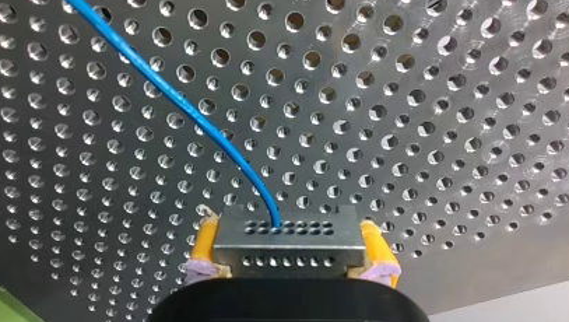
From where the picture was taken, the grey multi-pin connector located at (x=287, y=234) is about 11.3 centimeters away.
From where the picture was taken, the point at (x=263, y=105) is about 22.2 centimeters away.
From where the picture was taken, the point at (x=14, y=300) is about 32.0 centimeters away.
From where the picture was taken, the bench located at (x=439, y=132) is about 22.8 centimeters away.
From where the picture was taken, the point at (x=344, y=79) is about 21.2 centimeters away.
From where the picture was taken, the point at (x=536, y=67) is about 20.6 centimeters away.
